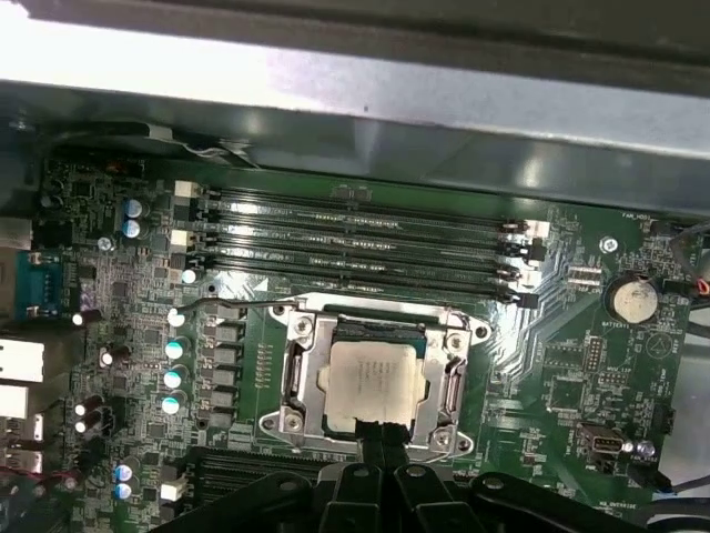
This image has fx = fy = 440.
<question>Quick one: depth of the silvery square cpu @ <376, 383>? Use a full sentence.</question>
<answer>The estimated depth of the silvery square cpu @ <376, 383> from the camera is 20.2 centimetres.</answer>
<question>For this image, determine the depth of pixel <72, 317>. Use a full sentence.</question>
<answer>From the viewpoint of this photo, pixel <72, 317> is 20.8 centimetres away.</answer>
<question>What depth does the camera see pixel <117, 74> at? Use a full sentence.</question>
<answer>The distance between the lens and pixel <117, 74> is 5.0 centimetres.</answer>
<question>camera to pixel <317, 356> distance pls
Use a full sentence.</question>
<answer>Pixel <317, 356> sits 20.1 centimetres from the camera.</answer>
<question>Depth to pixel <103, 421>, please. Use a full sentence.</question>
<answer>The camera depth at pixel <103, 421> is 20.3 centimetres.</answer>
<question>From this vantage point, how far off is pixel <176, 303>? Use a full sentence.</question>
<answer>The range from the camera to pixel <176, 303> is 20.8 centimetres.</answer>
